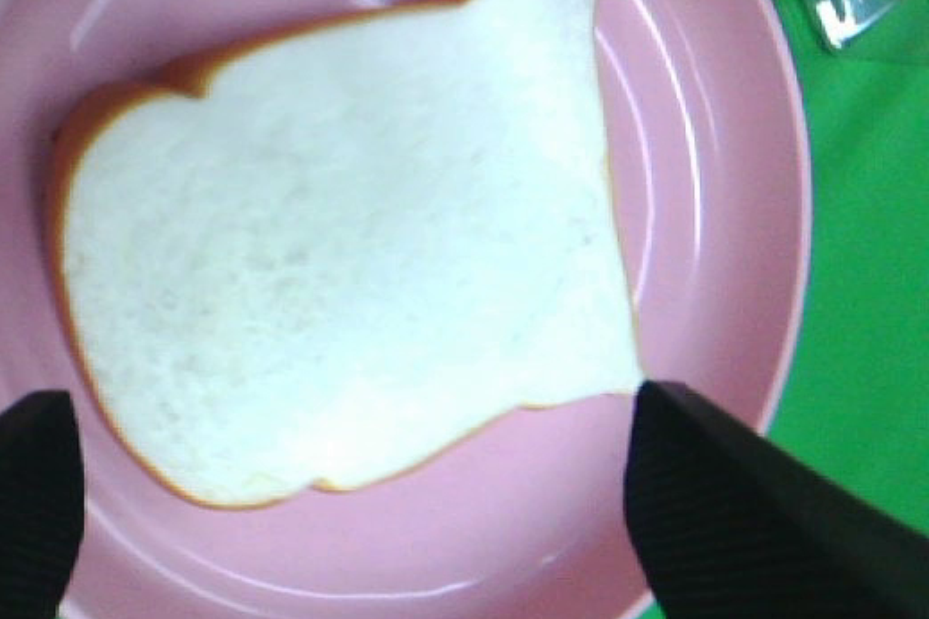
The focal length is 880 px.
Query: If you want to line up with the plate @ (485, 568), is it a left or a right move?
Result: Should be right.
